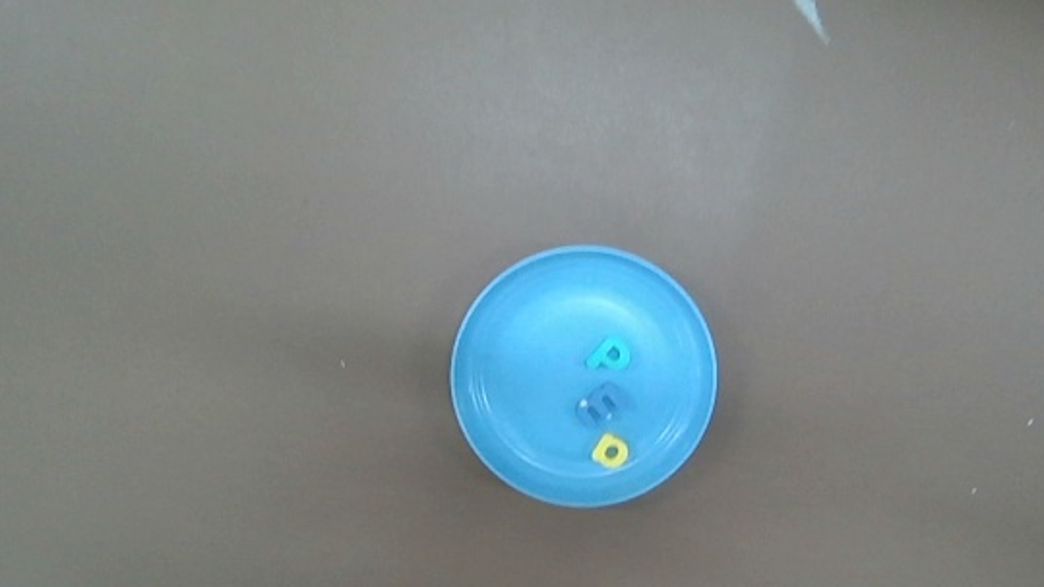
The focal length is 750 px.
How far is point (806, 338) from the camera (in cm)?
57.6
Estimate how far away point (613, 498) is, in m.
0.58
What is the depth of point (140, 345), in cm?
58.2
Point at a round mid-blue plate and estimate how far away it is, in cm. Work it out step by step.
Location: (583, 355)
Edges: (452, 376), (715, 376)
Span in pixels = 715 - 452 = 263 px
Physical span ≈ 19.6 cm
Depth = focal length · physical span / span in pixels = 750 · 19.6 / 263 = 55.9 cm
